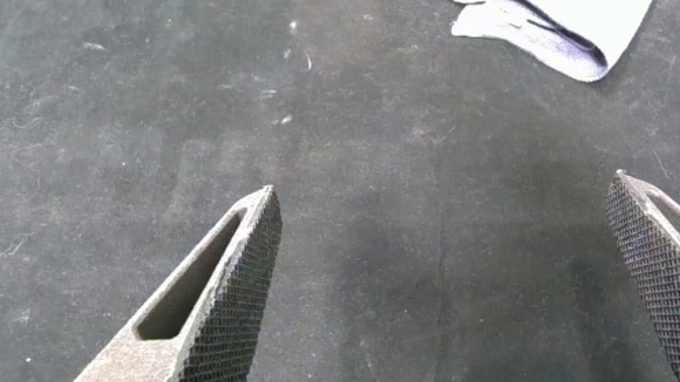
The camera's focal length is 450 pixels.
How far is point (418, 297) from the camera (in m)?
0.187
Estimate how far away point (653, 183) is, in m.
0.210
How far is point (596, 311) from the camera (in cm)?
18.7
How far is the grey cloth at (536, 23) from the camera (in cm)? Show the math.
Real size ≈ 10.1 cm
Edges: (454, 23), (640, 23)
Size in pixels = 640 − 454 = 186 px
Depth = focal length × real size / size in pixels = 450 × 10.1 / 186 = 24.4 cm
